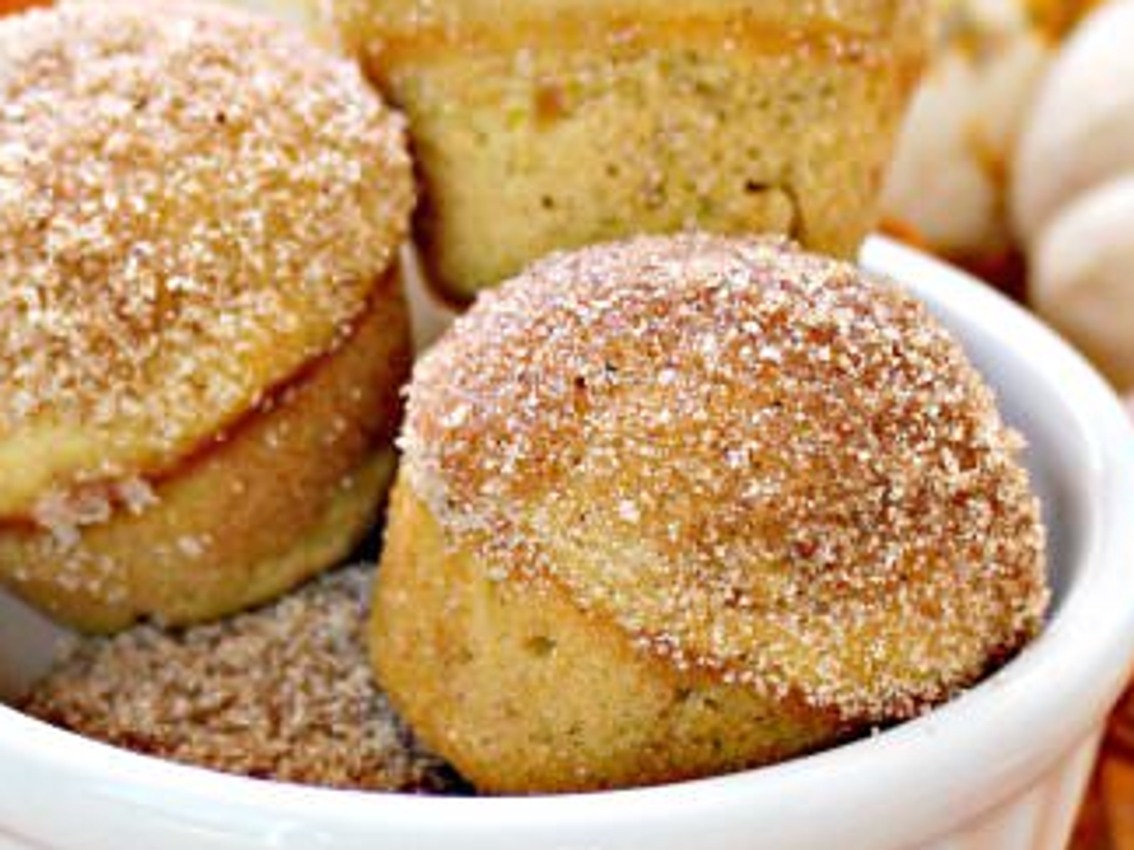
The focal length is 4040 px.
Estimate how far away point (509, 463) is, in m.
0.27
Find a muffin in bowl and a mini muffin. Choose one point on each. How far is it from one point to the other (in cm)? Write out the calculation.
Muffin in bowl: pixel (117, 306), depth ~ 27.8 cm
Mini muffin: pixel (694, 515), depth ~ 26.3 cm
Offset across the image ~ 4.1 cm
Depth offset = 27.8 - 26.3 = 1.5 cm
Total distance = sqrt(offset across the image**2 + depth offset**2) = sqrt(4.1**2 + 1.5**2) = 4.4 cm
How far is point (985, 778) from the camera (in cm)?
26.5
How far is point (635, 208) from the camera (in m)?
0.29
